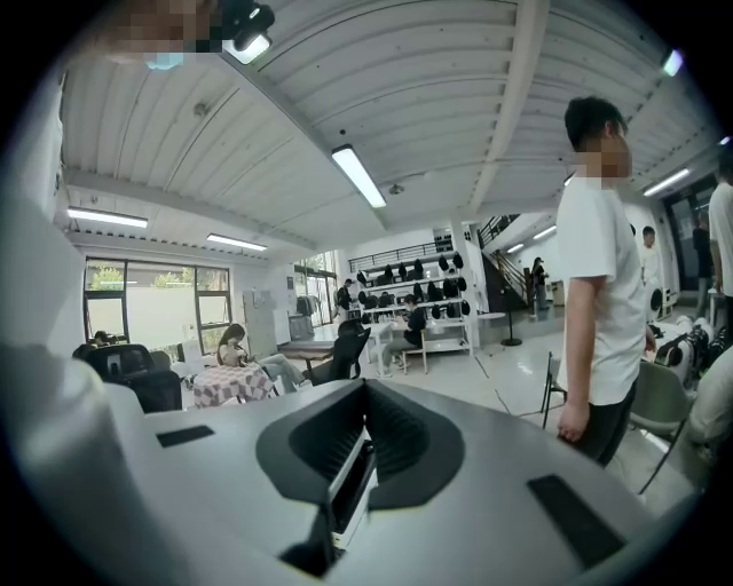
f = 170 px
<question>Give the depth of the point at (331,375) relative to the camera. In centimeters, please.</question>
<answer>Roughly 162.5 cm.</answer>
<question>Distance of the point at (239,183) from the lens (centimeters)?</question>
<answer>173.7 cm from the camera.</answer>
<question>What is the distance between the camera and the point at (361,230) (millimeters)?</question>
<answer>It's roughly 3860 mm from the lens.</answer>
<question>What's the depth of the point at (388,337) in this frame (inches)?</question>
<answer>About 122.0 in.</answer>
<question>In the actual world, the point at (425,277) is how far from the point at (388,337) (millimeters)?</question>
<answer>Roughly 1288 mm.</answer>
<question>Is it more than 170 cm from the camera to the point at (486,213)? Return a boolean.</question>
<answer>True</answer>
